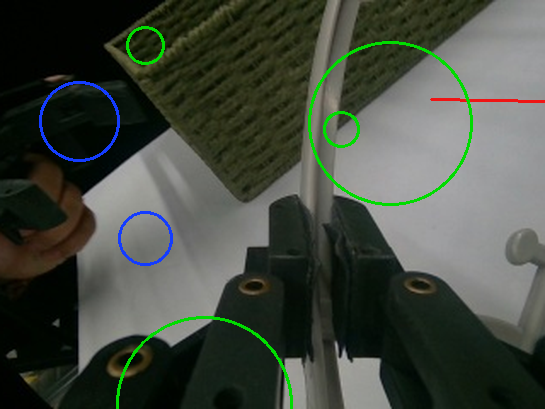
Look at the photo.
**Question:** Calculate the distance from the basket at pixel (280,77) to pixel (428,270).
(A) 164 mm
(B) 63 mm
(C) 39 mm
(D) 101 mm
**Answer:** A

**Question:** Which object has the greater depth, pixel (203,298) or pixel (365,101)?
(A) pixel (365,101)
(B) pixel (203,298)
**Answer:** A

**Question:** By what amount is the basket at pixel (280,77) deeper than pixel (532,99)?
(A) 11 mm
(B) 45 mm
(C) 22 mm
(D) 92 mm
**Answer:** B

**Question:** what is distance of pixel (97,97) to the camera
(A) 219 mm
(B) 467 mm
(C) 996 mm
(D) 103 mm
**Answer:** A

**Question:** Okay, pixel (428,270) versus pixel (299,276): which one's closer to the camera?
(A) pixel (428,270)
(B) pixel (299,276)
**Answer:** B

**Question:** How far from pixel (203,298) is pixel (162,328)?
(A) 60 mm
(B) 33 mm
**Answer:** B

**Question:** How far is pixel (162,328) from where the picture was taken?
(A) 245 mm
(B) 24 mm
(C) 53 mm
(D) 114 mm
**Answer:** A

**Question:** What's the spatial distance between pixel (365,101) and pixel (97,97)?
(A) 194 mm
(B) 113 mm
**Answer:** A

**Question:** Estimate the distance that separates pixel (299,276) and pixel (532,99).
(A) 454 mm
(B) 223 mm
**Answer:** B

